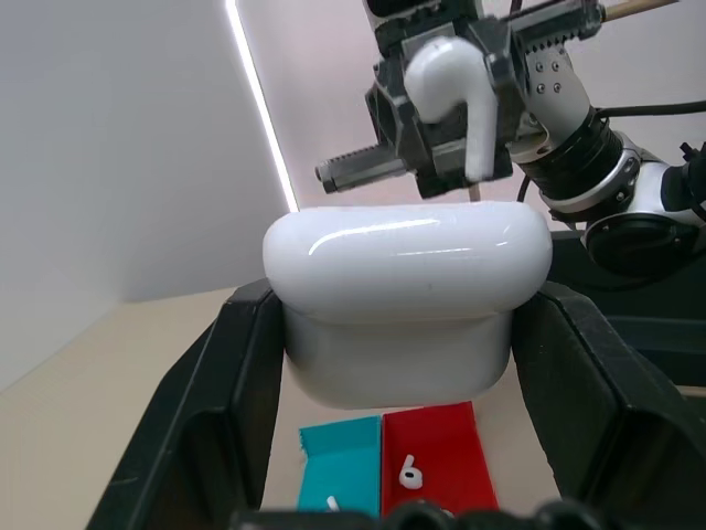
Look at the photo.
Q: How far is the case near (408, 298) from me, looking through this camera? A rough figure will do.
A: 8 cm.
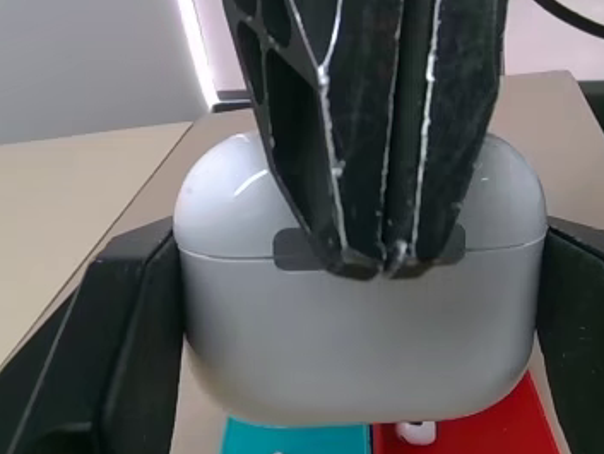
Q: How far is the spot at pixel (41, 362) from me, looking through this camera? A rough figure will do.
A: 7 cm.
